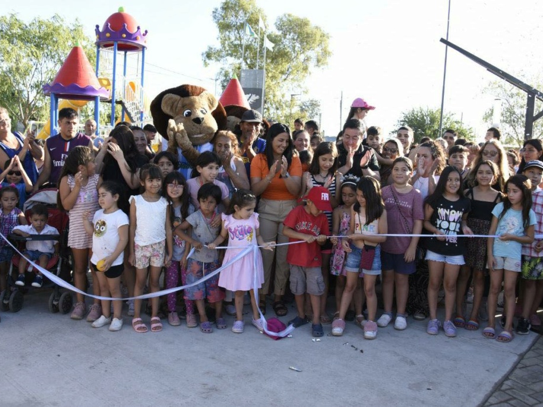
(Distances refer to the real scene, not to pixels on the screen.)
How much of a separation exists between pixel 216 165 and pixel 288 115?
95.2ft

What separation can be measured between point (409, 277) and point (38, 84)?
28415mm

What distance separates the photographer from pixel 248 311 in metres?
5.04

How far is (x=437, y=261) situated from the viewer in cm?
459

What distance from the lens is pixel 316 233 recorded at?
4.54m

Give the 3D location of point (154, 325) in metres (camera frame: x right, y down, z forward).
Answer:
(-1.07, 1.12, 4.43)

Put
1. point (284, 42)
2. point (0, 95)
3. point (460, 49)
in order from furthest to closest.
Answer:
point (284, 42)
point (0, 95)
point (460, 49)

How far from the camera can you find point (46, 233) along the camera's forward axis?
4884 mm

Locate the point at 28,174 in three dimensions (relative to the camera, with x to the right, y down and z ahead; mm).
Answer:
(-2844, -342, 5697)

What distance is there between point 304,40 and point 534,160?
29564 mm

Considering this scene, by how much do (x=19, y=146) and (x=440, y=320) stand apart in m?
5.16

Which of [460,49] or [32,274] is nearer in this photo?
[32,274]

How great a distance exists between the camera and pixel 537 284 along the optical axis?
15.7 feet

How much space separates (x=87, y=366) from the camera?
3.65 metres

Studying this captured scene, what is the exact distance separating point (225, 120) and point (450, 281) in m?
3.28

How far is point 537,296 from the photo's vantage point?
4.79 meters

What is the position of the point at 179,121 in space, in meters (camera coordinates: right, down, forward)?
(-1.05, -0.94, 5.52)

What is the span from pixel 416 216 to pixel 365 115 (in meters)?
2.47

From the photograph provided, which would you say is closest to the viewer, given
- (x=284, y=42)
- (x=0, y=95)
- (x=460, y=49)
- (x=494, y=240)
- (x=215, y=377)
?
(x=215, y=377)

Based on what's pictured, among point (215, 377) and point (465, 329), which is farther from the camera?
point (465, 329)

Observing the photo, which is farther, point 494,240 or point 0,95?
point 0,95

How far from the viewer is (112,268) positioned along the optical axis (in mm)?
4465

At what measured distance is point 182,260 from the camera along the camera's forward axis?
15.2 ft
